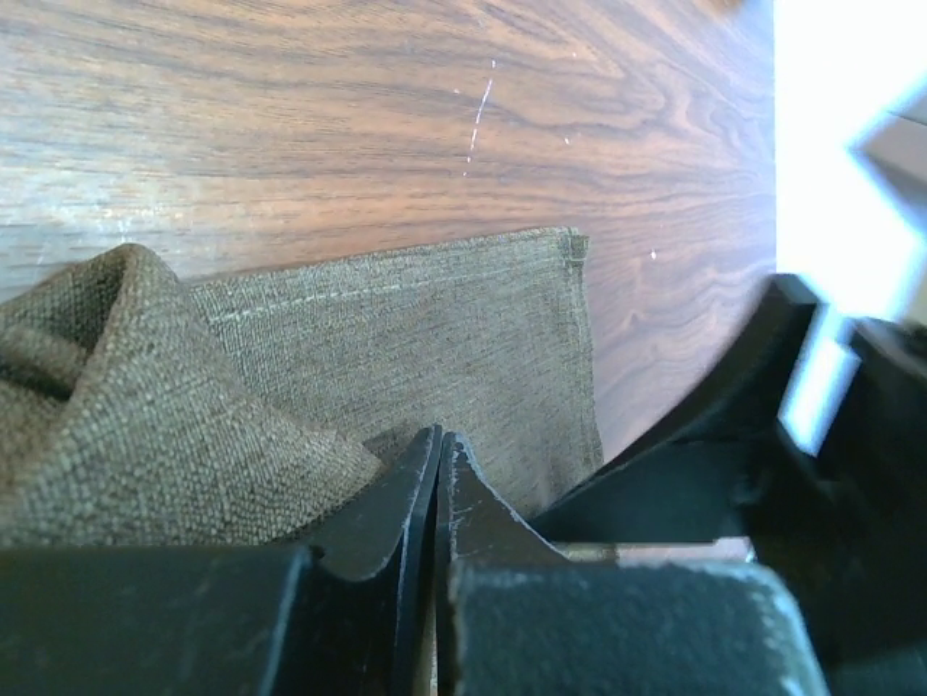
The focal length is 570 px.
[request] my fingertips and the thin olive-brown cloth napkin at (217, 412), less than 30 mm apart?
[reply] Nope
